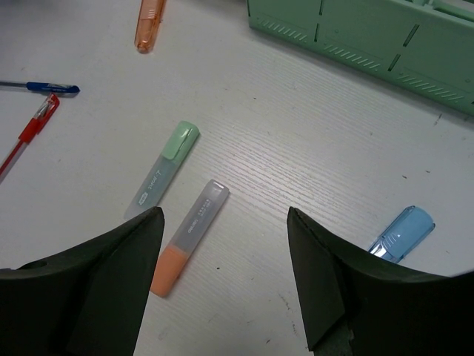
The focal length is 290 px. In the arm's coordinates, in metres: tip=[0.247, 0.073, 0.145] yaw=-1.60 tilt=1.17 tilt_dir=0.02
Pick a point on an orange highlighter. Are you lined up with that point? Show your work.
Orange highlighter: at (189, 233)
Where the gripper would land if it went straight down: (248, 238)
Offset right in the picture: about -0.053 m
Offset up in the picture: about 0.004 m
Picture right, in the arm's axes = (cos(yaw), sin(yaw)) = (cos(-1.60), sin(-1.60)) = (-0.029, -1.000)
Picture up, in the arm's axes = (-sin(yaw), cos(yaw)) = (1.000, -0.029)
Move = offset right * picture right + offset up * picture up = -0.053 * (-0.029, -1.000) + 0.004 * (1.000, -0.029) = (0.006, 0.053) m
Target = tip + move = (0.247, 0.073) + (0.006, 0.053) = (0.253, 0.126) m
Distance to move = sqrt(0.006^2 + 0.053^2) = 0.053 m
Lined up (within 0.02 m)? 0.053 >= 0.02, so no
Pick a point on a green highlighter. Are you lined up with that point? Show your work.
Green highlighter: at (178, 146)
Where the gripper would land if it went straight down: (248, 238)
Offset right in the picture: about -0.069 m
Offset up in the picture: about 0.091 m
Picture right, in the arm's axes = (cos(yaw), sin(yaw)) = (cos(-1.60), sin(-1.60)) = (-0.029, -1.000)
Picture up, in the arm's axes = (-sin(yaw), cos(yaw)) = (1.000, -0.029)
Move = offset right * picture right + offset up * picture up = -0.069 * (-0.029, -1.000) + 0.091 * (1.000, -0.029) = (0.093, 0.066) m
Target = tip + move = (0.247, 0.073) + (0.093, 0.066) = (0.340, 0.139) m
Distance to move = sqrt(0.093^2 + 0.066^2) = 0.114 m
Lined up (within 0.02 m)? 0.114 >= 0.02, so no
